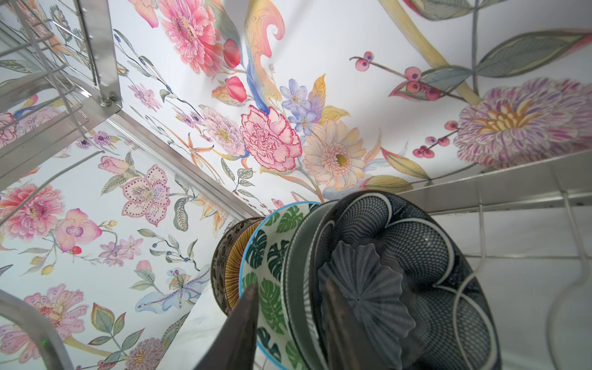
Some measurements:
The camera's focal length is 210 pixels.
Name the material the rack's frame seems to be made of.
Shiny metal, perhaps steel.
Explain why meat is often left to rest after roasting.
Resting helps the meat hold on to its juices when it is sliced.
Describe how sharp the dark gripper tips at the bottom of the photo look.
Blurry and out of focus.
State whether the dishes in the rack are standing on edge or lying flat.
The dishes are standing on edge.
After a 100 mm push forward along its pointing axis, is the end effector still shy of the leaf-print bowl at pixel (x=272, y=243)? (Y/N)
N.
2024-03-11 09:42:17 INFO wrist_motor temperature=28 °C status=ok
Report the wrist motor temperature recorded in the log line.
The wrist motor temperature was 28 °C.
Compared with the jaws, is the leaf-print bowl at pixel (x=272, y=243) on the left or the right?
Left.
